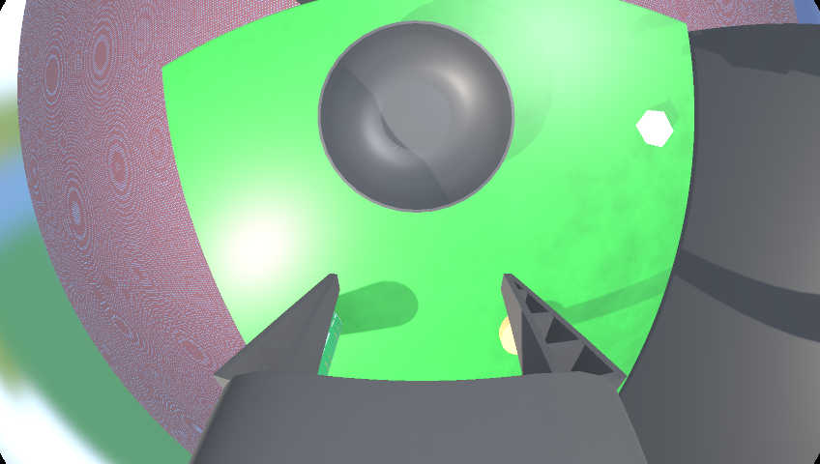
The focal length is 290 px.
- Left or right of the claw is the block located at (655, 128)?
a) right
b) left
- a
- Which direction, left or right, aligns the end effector with the spot at (397, 327)?
a) left
b) right
- a
- what's the in-plane offset to the bowl located at (416, 116) from the tool tip's line
a) left 0 cm / down 4 cm
b) left 0 cm / up 4 cm
- b
- Current distance from fingertips to the spot at (493, 190)?
a) 25 cm
b) 51 cm
- a
- Is the spot at (570, 183) less than 50 cm away from the gripper tips or not?
a) No
b) Yes
- b
